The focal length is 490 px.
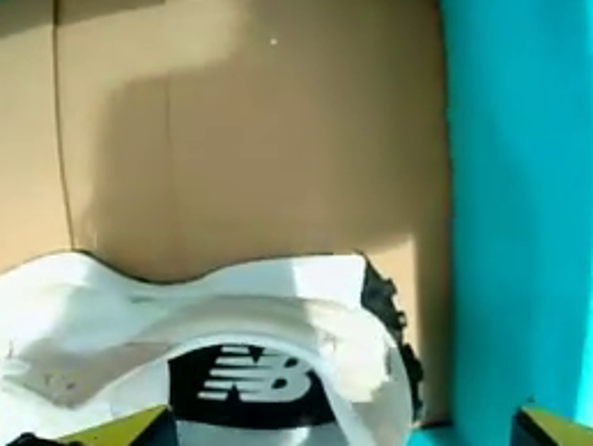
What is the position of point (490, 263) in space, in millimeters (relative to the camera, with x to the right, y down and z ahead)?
(83, 17, 198)

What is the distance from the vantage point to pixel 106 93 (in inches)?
9.56

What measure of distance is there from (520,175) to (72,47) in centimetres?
23.5

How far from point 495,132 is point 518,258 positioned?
0.172 ft

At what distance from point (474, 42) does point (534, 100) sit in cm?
6.1

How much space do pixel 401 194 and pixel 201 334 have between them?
12.9cm

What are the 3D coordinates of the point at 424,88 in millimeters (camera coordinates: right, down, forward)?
(65, -70, 239)

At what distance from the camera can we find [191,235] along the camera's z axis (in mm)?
253

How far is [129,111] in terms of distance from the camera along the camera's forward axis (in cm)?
24.4

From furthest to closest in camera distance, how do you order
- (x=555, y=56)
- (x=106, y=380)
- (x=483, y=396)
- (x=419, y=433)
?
(x=419, y=433)
(x=483, y=396)
(x=106, y=380)
(x=555, y=56)

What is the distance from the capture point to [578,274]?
12.4 cm

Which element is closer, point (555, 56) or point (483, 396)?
point (555, 56)

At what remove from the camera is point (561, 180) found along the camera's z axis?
0.429ft

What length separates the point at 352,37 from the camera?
236 mm

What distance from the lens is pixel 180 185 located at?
24.9cm

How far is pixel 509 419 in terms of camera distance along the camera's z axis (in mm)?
180

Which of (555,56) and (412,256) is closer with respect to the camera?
(555,56)

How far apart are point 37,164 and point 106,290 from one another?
3.46 inches

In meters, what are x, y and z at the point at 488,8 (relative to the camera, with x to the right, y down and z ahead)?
(0.075, -0.087, 0.171)

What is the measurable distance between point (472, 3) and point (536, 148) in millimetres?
82

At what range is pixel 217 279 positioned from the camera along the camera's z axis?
0.244 meters

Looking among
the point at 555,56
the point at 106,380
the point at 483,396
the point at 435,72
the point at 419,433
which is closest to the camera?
the point at 555,56

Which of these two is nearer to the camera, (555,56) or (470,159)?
(555,56)
